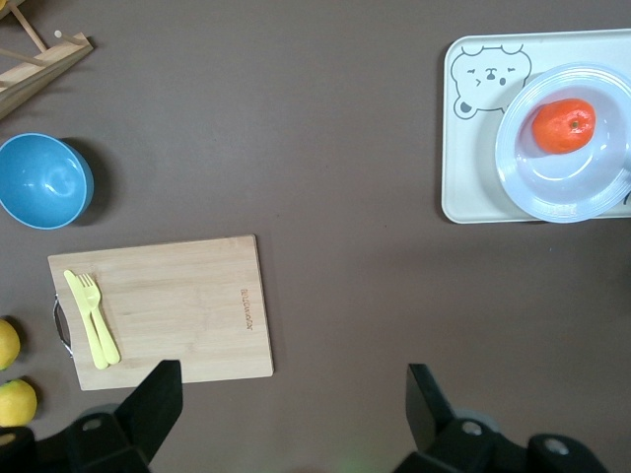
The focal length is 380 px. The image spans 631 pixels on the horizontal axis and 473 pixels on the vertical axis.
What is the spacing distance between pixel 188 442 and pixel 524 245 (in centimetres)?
66.1

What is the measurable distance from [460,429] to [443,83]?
54.8cm

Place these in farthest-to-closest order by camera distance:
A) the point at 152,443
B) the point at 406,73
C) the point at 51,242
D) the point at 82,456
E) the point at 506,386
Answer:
the point at 506,386 → the point at 51,242 → the point at 406,73 → the point at 152,443 → the point at 82,456

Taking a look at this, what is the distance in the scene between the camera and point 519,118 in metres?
0.557

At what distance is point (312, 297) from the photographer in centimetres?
61.9

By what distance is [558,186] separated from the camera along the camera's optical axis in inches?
22.80

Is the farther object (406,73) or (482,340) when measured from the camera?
(482,340)

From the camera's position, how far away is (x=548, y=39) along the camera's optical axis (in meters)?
0.540

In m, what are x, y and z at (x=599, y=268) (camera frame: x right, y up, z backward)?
(0.449, -0.044, -0.604)

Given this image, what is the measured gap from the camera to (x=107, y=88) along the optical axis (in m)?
0.558

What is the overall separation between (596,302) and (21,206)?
904mm

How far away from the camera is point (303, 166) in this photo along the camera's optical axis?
578 mm

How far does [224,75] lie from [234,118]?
0.062 meters

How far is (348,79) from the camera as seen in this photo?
55.3 centimetres

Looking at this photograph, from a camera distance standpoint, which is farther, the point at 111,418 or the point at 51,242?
the point at 51,242

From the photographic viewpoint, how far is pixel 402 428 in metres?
0.665

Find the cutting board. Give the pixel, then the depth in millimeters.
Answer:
[168,305], 612 millimeters

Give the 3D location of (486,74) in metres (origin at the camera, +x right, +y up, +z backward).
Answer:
(0.243, 0.241, -0.549)
